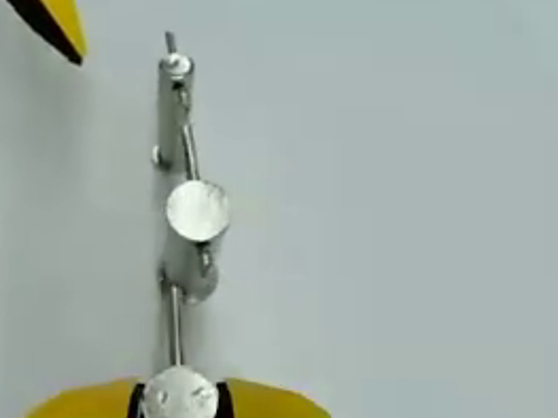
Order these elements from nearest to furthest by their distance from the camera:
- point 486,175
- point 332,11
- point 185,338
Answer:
1. point 185,338
2. point 486,175
3. point 332,11

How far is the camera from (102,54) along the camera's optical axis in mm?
230

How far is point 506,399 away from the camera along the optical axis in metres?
0.19

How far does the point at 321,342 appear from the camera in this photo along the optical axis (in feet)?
0.61

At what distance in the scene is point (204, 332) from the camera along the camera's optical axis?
17.6 centimetres

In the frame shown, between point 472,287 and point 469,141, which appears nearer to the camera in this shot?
point 472,287

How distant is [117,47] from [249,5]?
0.09 meters

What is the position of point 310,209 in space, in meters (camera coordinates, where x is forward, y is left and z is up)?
(0.213, -0.015, 0.000)

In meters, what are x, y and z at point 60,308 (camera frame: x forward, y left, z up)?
(0.165, 0.087, -0.042)

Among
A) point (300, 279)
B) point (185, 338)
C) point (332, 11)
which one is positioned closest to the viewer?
point (185, 338)

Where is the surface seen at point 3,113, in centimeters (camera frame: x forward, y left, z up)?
(19.8, 14.1, 5.0)

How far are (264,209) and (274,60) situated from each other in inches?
3.85

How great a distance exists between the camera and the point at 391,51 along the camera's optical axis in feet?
0.93

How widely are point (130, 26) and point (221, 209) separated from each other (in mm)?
173

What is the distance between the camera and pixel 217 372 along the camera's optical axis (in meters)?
0.17

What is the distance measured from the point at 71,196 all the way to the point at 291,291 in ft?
0.35

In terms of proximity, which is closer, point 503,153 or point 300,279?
point 300,279

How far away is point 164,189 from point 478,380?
0.586 ft

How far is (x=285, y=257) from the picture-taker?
0.20 metres

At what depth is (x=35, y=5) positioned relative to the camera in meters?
0.15

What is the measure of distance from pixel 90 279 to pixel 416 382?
0.15m

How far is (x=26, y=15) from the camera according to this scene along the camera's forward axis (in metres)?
0.16

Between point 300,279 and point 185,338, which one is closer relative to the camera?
point 185,338
